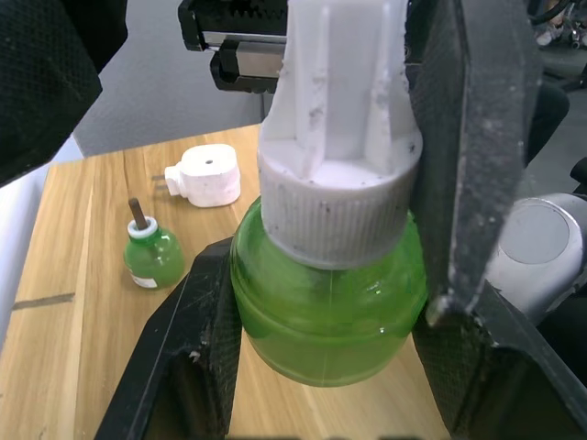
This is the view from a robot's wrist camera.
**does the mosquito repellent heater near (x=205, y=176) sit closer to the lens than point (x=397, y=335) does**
no

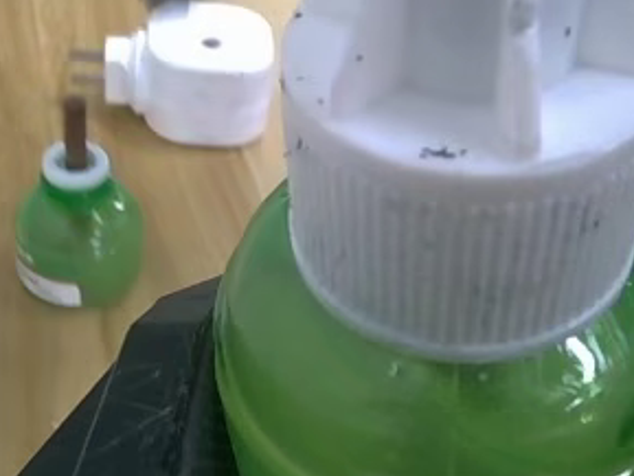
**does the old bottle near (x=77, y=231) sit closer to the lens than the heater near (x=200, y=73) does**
yes

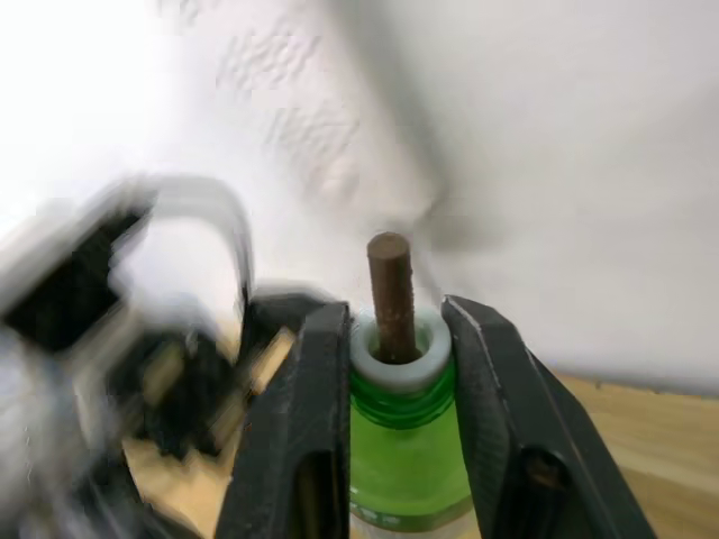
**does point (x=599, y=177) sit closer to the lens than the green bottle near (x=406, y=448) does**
no

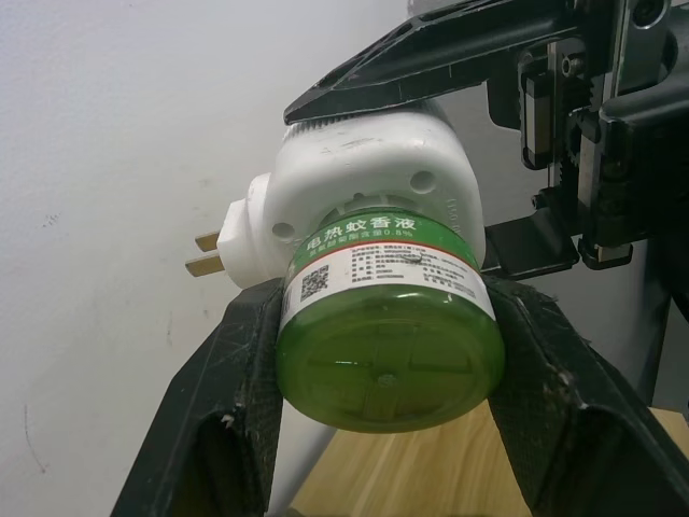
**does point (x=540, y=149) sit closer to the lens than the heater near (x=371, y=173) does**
no

